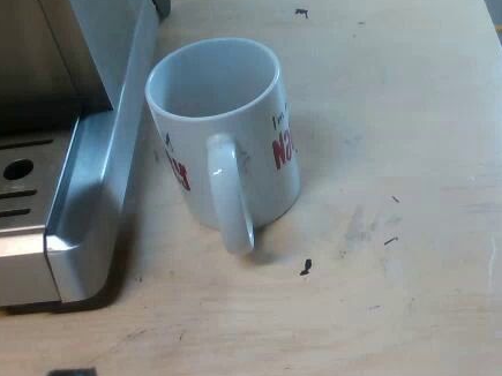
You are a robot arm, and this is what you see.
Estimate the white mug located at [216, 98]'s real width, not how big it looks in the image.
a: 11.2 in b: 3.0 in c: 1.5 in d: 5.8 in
b

